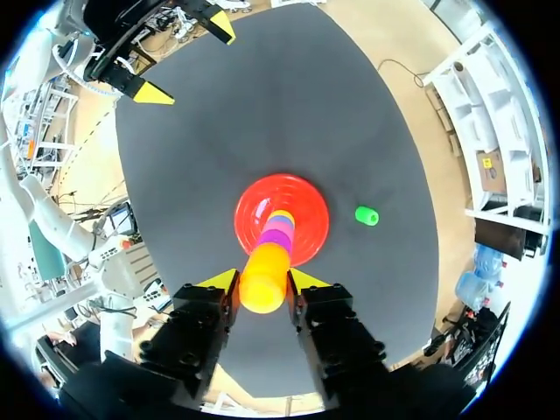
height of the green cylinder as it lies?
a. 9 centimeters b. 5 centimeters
b. 5 centimeters

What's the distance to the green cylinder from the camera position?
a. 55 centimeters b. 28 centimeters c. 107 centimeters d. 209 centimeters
b. 28 centimeters

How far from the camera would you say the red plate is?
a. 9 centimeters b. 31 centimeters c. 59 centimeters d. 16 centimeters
b. 31 centimeters

